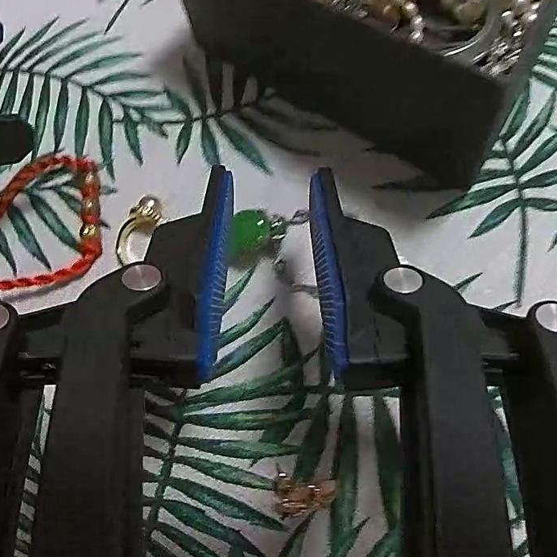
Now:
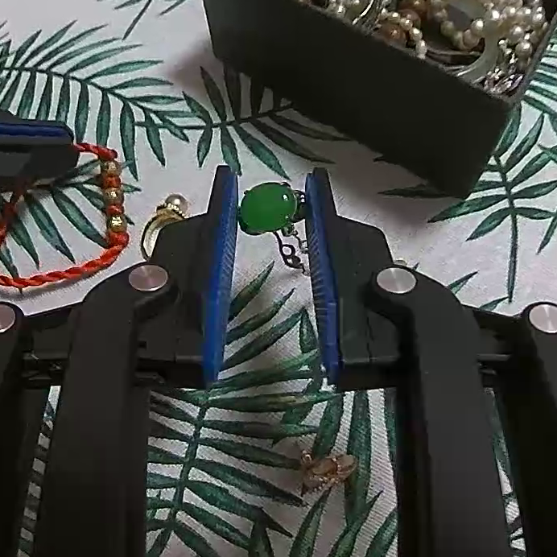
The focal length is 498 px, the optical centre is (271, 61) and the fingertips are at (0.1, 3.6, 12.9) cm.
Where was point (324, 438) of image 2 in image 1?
[305, 460]
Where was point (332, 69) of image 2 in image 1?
[311, 53]
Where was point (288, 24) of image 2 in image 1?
[266, 6]
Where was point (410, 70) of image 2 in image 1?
[397, 50]
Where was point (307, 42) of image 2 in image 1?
[288, 24]
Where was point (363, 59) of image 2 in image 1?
[347, 41]
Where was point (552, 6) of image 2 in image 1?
out of view
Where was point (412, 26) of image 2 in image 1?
[406, 1]
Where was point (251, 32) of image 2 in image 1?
[228, 17]
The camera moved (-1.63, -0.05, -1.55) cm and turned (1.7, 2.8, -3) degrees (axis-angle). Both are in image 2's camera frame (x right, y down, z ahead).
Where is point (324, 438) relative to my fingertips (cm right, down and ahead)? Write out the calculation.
Same point in image 1: (305, 460)
Lens distortion: too large to triangulate
Depth by eye ≈ 11.3 cm
Right of the camera ≈ 1.5 cm
Down from the camera ≈ 10.9 cm
Offset = (right, down, depth) - fingertips = (1.5, 10.9, 11.3) - (0.1, 3.6, 12.9) = (1.4, 7.3, -1.6) cm
If I closed now, would that point be between the fingertips? no
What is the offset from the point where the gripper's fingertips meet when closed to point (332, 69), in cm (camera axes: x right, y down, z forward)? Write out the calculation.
Same point in image 1: (311, 53)
Lens distortion: small
With the camera's turn undone = (311, 53) rotated by (-1.7, -2.8, 3) degrees = (287, 69)
Parallax in x = 287 - 332 = -45 px
Pixels from centre = 287 - 271 = 16 px
Depth = (focal length × move right - pixels from centre × move ahead) / parallax = (498 × (-1.63) - 16 × (-1.55)) / (-45) = (-811.74 - (-24.8)) / (-45) = -786.94 / (-45) = 17.5 cm
Right of the camera = (x - centre x) × depth / focal length = (332 - 271) × 17.5 / 498 = 2.1 cm
Down from the camera = (y - centre y) × depth / focal length = (69 - 61) × 17.5 / 498 = 0.3 cm
Offset = (right, down, depth) - fingertips = (2.1, 0.3, 17.5) - (0.1, 3.6, 12.9) = (2.0, -3.3, 4.6) cm
If I closed now, would that point be between the fingertips? no
